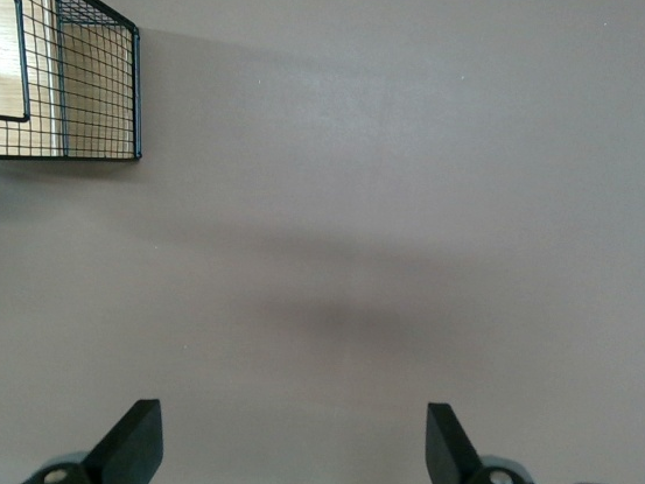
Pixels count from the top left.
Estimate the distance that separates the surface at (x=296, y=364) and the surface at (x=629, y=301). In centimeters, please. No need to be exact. Roughly 43 cm in a straight line.
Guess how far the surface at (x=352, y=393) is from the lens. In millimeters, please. 600 mm from the camera.
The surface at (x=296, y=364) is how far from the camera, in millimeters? It's 599 mm away.
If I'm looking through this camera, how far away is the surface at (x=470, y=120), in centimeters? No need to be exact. 53 cm or so.
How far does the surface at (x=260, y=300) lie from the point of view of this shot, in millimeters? It's roughly 586 mm from the lens.
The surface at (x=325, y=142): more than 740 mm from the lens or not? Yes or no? no
